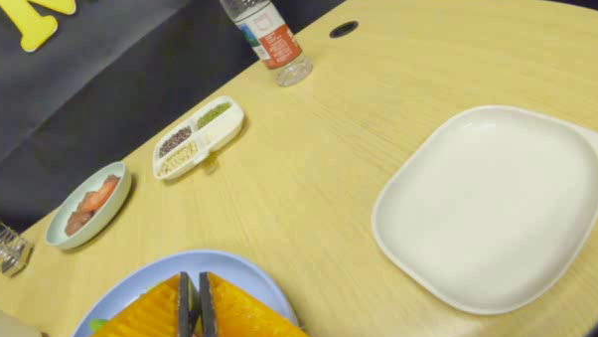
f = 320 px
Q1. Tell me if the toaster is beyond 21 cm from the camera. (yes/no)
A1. not in frame

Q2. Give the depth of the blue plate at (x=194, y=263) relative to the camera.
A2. 22.8 cm

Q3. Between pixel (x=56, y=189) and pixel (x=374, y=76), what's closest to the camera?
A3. pixel (x=374, y=76)

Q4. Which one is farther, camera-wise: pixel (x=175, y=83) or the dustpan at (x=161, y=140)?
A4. not found

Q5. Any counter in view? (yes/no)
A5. yes

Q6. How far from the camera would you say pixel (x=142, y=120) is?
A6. 69.9 cm

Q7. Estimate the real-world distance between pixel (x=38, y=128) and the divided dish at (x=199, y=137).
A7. 49.8 cm

